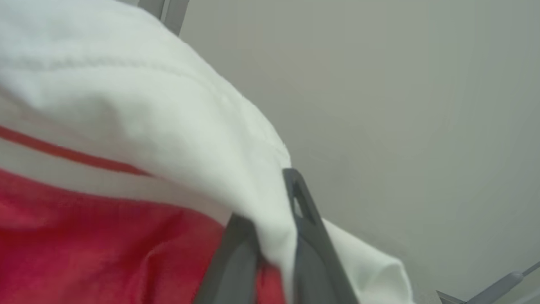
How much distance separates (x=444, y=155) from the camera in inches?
25.60

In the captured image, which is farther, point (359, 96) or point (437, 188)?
point (437, 188)

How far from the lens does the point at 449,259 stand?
0.814 metres

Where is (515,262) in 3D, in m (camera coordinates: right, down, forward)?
(0.579, 0.260, 0.745)

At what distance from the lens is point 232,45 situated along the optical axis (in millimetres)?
558

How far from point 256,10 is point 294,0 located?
64 millimetres

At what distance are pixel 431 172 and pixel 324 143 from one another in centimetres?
23.8

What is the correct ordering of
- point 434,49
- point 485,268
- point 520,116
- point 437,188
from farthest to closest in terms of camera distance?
point 485,268
point 437,188
point 520,116
point 434,49

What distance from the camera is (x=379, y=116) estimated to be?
0.613m

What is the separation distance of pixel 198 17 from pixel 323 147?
34.3 centimetres

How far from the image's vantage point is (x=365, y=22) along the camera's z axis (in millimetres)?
523

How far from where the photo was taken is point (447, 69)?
1.826ft

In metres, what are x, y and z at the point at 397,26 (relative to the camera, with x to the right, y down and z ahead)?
(0.211, -0.207, 0.523)

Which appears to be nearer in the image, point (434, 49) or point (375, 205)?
point (434, 49)

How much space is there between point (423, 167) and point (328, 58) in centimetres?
31.4

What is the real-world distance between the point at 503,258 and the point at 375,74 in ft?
1.972

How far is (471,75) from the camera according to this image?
1.833 ft

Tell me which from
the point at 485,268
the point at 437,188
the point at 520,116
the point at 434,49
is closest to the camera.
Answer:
the point at 434,49

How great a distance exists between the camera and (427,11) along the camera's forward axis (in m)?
0.508

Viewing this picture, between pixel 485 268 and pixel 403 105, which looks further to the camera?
pixel 485 268

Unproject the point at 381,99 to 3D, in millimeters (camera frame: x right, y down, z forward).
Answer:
(207, -98, 593)

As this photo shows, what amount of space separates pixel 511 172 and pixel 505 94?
18.9cm

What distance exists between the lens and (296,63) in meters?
0.567
